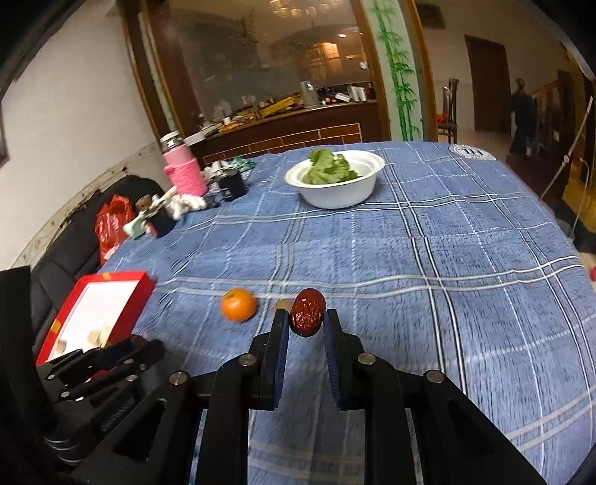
distance camera the spot at (453,291)
(A) 11 inches
(B) 7 inches
(C) 30 inches
(D) 19 inches
Answer:
B
Checking: how far is the spot at (125,293) from my camera right now?
(A) 33 inches
(B) 19 inches
(C) 11 inches
Answer:
C
What is the direct line distance between the spot at (295,67) and the spot at (453,291)?
(A) 89 inches
(B) 52 inches
Answer:
B
Taking depth into account, what's the distance between the spot at (402,120) and the spot at (447,353)?
(A) 25 inches
(B) 50 inches
Answer:
B
What distance is the spot at (402,120) from the camera at?
(A) 78 inches
(B) 109 inches
(C) 55 inches
(D) 39 inches
Answer:
D
what is distance of the spot at (283,129) to the camera
(A) 20 inches
(B) 41 inches
Answer:
B
How far is the spot at (295,67) from where the picture was taken?
(A) 104 inches
(B) 37 inches
(C) 62 inches
(D) 22 inches
Answer:
B
Ranking the spot at (447,353) and the spot at (408,326) by distance from the camera, which comes out farther?
(A) the spot at (408,326)
(B) the spot at (447,353)
Answer:
A
